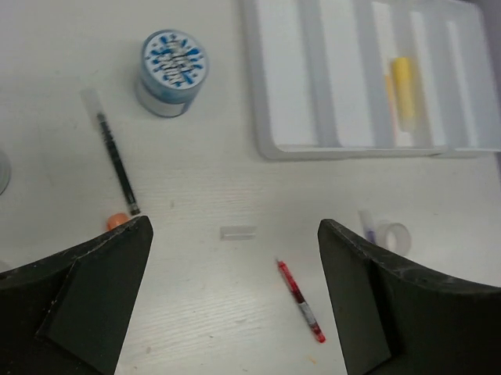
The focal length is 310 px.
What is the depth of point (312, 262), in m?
0.40
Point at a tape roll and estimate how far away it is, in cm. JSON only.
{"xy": [392, 236], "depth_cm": 44.3}
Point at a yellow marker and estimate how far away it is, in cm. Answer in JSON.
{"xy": [402, 64], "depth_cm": 47.8}
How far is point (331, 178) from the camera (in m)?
0.42
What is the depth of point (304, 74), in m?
0.43
